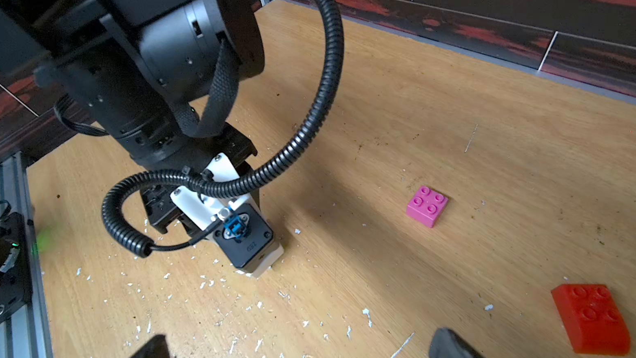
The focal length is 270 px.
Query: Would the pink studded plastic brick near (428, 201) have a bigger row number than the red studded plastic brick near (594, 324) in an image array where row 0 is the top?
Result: no
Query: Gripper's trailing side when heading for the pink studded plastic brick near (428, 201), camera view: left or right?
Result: left
